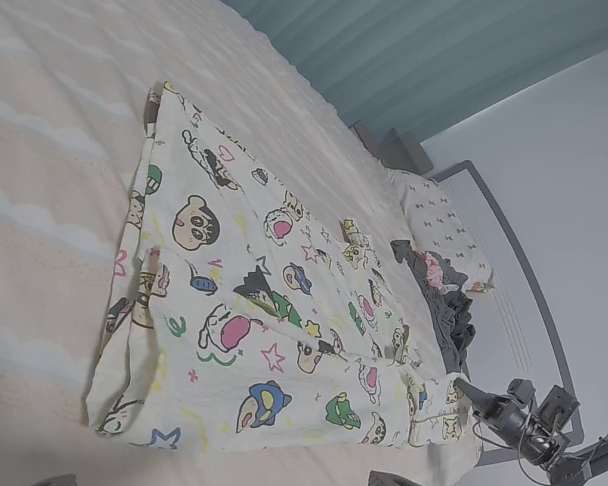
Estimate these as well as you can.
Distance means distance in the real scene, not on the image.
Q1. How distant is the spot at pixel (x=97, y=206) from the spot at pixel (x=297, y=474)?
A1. 24.6 cm

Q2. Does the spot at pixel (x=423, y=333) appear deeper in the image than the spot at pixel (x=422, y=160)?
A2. no

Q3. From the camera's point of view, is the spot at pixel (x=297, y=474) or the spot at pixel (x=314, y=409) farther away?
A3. the spot at pixel (x=314, y=409)

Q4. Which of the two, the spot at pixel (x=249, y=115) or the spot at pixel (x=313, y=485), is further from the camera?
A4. the spot at pixel (x=249, y=115)

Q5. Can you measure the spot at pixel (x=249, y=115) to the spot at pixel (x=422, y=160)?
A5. 163.7 cm

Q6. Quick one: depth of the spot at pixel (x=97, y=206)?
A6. 17.3 cm

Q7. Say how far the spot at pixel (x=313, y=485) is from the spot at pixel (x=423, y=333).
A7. 69.4 cm

